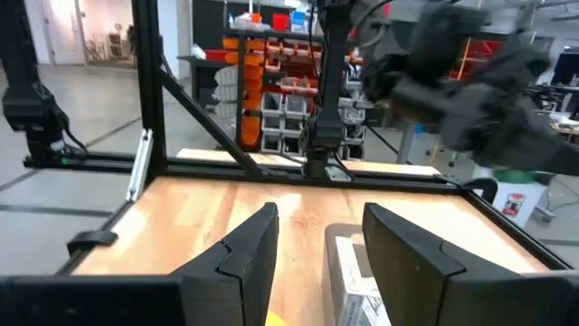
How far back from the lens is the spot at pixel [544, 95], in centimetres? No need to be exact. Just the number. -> 259
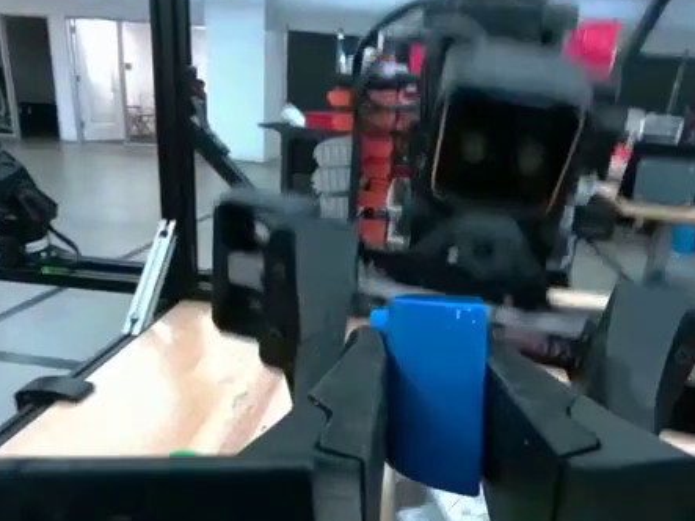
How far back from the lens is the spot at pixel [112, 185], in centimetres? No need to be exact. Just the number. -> 466
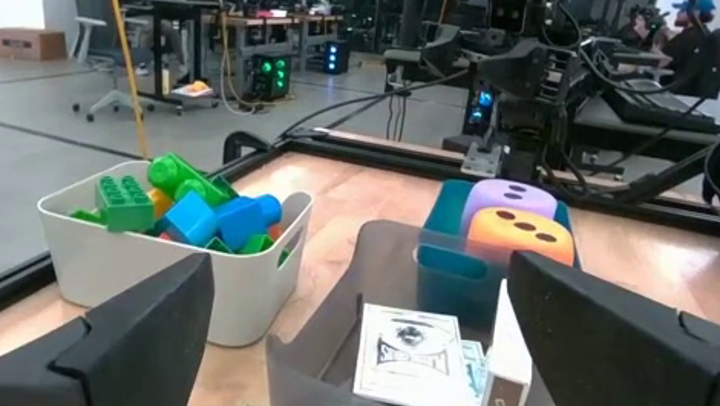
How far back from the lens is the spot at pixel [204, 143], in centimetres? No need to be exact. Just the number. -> 346
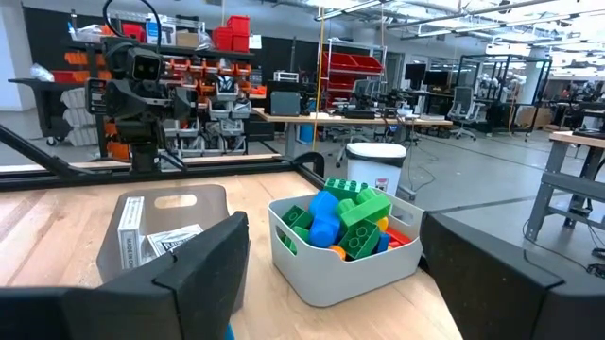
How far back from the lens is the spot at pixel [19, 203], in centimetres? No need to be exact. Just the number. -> 54
